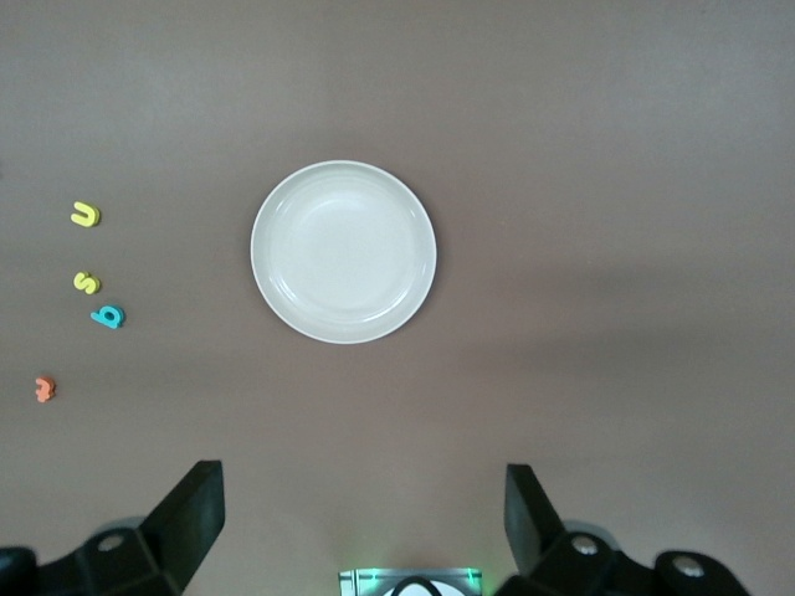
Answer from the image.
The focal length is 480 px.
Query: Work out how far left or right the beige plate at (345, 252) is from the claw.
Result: 1.8 in to the left.
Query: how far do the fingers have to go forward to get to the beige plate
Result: 15.0 in.
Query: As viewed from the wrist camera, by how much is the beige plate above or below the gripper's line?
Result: 2.7 in up.
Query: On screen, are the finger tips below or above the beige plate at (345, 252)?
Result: Below.
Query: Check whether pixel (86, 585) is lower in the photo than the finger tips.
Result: Yes.
